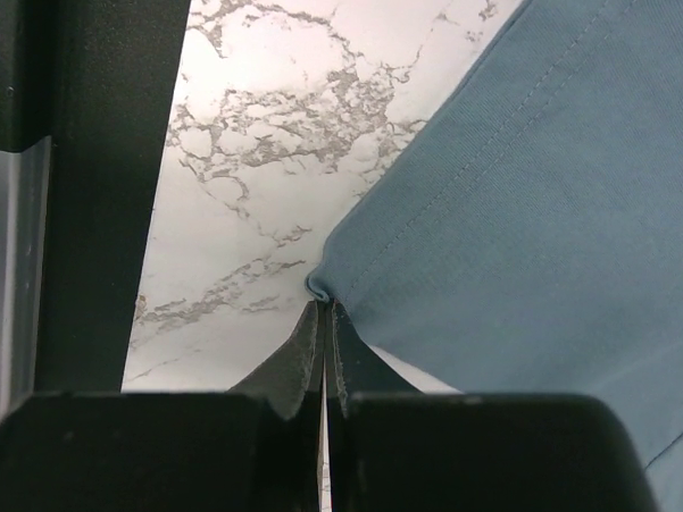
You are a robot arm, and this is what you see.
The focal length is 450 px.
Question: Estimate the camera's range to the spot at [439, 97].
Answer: 12.9 cm

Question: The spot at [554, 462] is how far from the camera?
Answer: 3.1 cm

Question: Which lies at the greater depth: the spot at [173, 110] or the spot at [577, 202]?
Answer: The spot at [577, 202]

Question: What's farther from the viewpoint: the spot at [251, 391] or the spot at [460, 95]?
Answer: The spot at [460, 95]

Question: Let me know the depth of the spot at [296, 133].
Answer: 13.0 cm

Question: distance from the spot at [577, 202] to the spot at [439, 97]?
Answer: 6.0 cm

